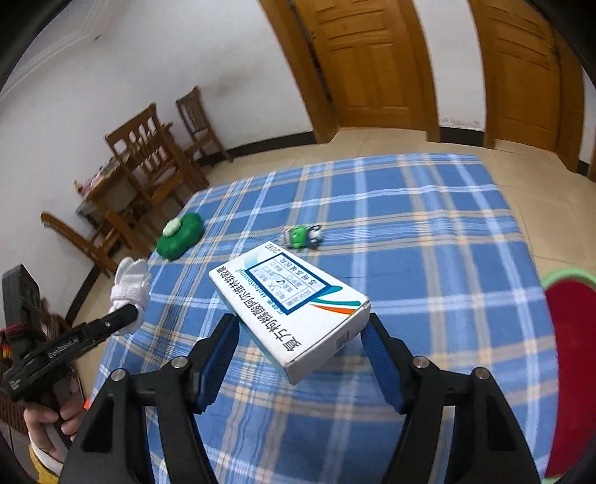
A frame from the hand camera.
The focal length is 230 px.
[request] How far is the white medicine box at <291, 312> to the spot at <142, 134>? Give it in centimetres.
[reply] Somewhere around 155.0 cm.
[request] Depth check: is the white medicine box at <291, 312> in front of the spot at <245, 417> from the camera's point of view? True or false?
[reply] True.
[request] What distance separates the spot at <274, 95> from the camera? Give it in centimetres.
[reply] It's 148.8 cm away.
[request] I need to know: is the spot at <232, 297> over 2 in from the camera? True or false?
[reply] True.
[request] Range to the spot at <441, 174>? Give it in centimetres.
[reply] Estimated at 24.8 cm.
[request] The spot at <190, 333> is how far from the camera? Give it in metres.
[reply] About 0.225 m.
